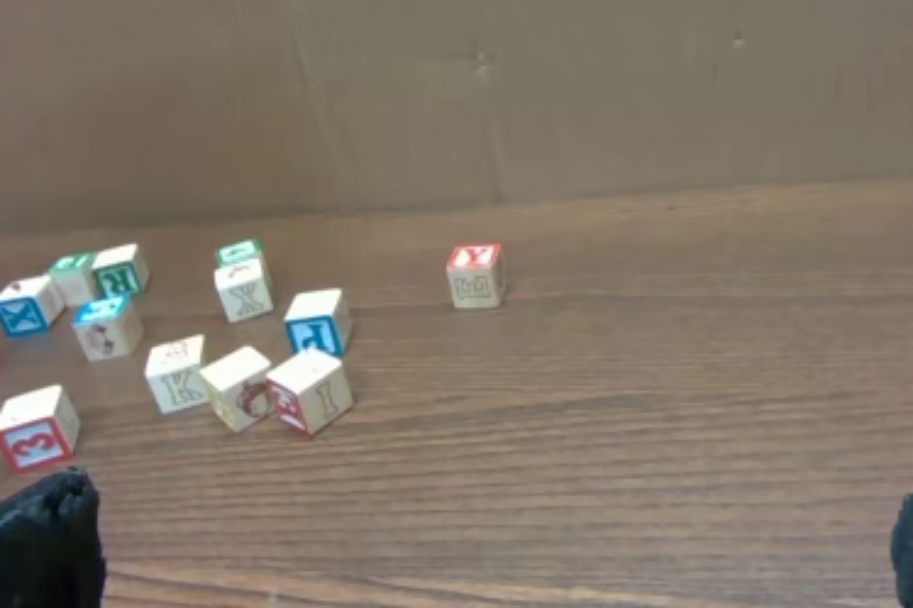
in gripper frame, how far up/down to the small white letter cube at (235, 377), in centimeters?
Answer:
17.8 centimeters down.
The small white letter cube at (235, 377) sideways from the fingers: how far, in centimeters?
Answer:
15.4 centimeters to the left.
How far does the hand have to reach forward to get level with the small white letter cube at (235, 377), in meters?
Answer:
0.281 meters.
